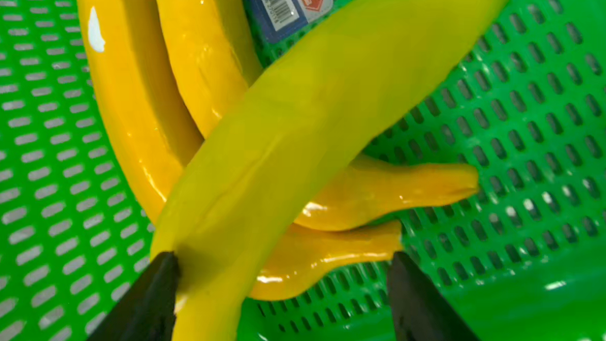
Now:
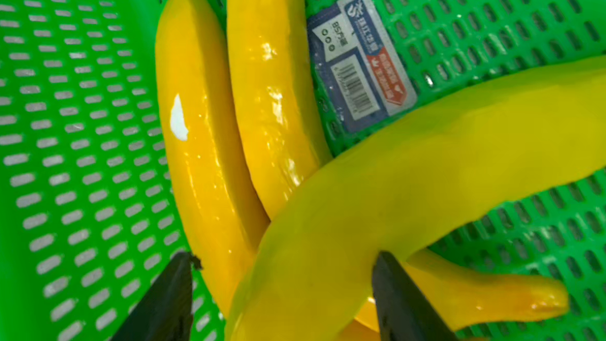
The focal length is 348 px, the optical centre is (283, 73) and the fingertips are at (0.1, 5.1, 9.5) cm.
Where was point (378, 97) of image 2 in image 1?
[297, 6]
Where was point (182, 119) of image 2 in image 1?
[99, 30]
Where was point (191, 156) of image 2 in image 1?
[109, 67]
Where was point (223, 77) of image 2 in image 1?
out of view
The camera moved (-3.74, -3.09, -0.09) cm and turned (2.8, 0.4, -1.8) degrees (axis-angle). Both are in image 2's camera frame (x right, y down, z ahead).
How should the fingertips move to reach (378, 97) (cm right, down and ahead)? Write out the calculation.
Same point in image 1: (297, 6)
Lens distortion: small
With the camera's turn undone = (297, 6) rotated by (-2.8, -0.4, 1.8) degrees = (296, 24)
Disparity in x = 296 - 378 = -82 px
Pixels from centre = 296 - 283 = 13 px
Depth = (focal length · move right - pixels from centre · move ahead) / disparity = (348 · (-3.74) - 13 · (-0.09)) / (-82) = (-1301.52 - (-1.17)) / (-82) = -1300.35 / (-82) = 15.9 cm
Right of the camera = (x - centre x) · depth / focal length = (378 - 283) · 15.9 / 348 = 4.3 cm
Down from the camera = (y - centre y) · depth / focal length = (97 - 73) · 15.9 / 348 = 1.1 cm
From the fingertips = (right, down, depth) - fingertips = (4.3, 1.1, 15.9) - (0.1, 5.1, 9.5) = (4.2, -4.0, 6.4) cm
Between the fingers? no
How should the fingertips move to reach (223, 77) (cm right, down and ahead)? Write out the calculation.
Same point in image 1: out of view, so can't triangulate
Depth ≈ 15.2 cm
Right of the camera = (x - centre x) · depth / focal length = (223 - 283) · 15.2 / 348 = -2.6 cm
Down from the camera = (y - centre y) · depth / focal length = (77 - 73) · 15.2 / 348 = 0.2 cm
From the fingertips = (right, down, depth) - fingertips = (-2.6, 0.2, 15.2) - (0.1, 5.1, 9.5) = (-2.7, -4.9, 5.7) cm
Between the fingers? no
